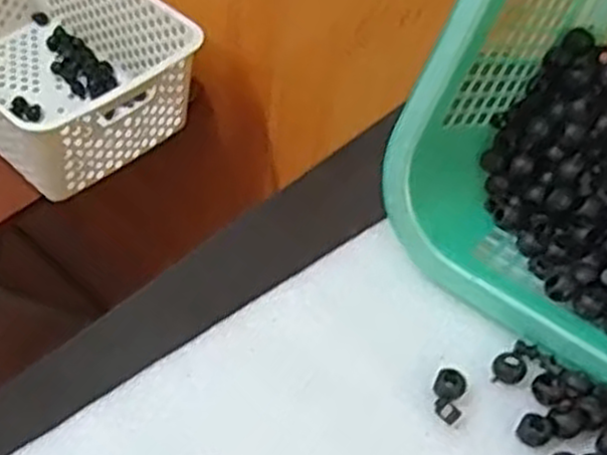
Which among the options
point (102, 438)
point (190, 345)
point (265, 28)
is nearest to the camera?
point (102, 438)

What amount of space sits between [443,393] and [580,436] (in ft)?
0.207

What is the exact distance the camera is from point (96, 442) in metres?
0.362

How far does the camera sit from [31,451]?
356 millimetres

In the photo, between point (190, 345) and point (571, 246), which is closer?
point (190, 345)

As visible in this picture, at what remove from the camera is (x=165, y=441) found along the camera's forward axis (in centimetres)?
36.6

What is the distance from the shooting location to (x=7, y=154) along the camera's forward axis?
2.530 feet

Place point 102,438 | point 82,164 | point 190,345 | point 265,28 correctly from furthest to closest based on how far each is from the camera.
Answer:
point 265,28 → point 82,164 → point 190,345 → point 102,438

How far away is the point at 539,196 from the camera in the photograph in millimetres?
464

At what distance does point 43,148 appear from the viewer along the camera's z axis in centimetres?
69.7

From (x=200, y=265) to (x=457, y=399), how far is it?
0.150 meters

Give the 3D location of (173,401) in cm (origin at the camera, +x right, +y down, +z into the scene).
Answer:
(-6.4, 8.6, 38.1)

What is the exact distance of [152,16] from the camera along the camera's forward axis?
2.675 feet

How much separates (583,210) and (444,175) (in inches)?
2.92

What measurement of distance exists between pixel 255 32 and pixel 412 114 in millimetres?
458

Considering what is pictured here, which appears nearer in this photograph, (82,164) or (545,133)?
(545,133)

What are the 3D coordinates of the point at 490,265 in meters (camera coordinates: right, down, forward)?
(0.098, 0.021, 0.443)

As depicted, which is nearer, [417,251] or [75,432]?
[75,432]

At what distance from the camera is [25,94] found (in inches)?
33.71

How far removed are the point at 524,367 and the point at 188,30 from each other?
507 millimetres

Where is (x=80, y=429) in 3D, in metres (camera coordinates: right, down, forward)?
(-0.107, 0.097, 0.366)

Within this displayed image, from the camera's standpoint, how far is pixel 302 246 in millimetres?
455

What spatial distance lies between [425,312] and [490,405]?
0.196ft
